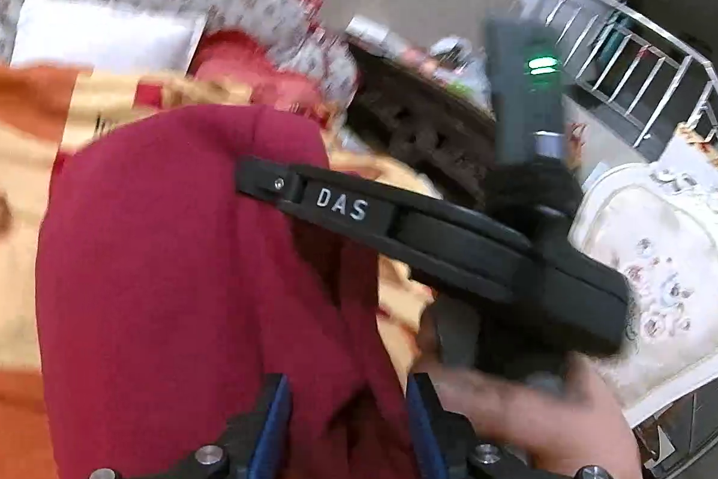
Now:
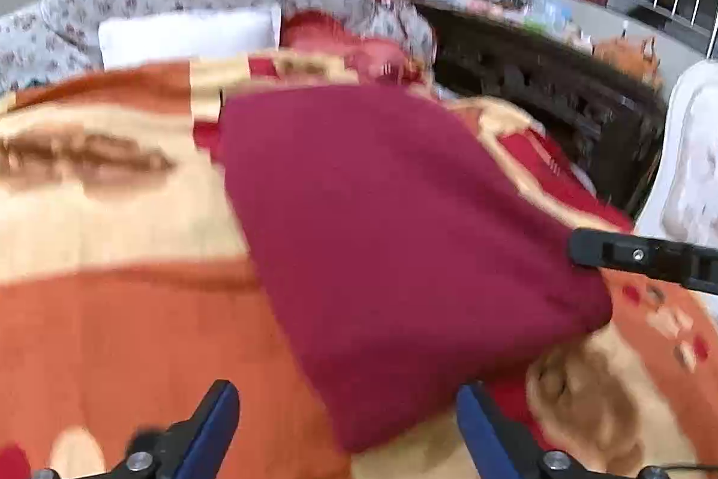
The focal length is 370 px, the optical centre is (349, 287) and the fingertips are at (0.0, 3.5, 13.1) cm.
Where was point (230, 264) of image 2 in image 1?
[33, 379]
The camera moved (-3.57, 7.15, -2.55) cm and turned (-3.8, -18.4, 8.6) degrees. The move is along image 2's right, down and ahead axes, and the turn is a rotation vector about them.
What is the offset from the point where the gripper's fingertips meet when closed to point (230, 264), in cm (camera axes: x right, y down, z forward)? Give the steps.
Same point in image 1: (33, 379)
Lens distortion: too large to triangulate
Depth by eye ≈ 21.1 cm
Right of the camera ≈ -7.0 cm
Down from the camera ≈ -1.4 cm
From the fingertips = (right, down, depth) - fingertips = (-7.0, -1.4, 21.1) - (0.0, 3.5, 13.1) = (-7.0, -4.9, 8.0) cm
Between the fingers? no
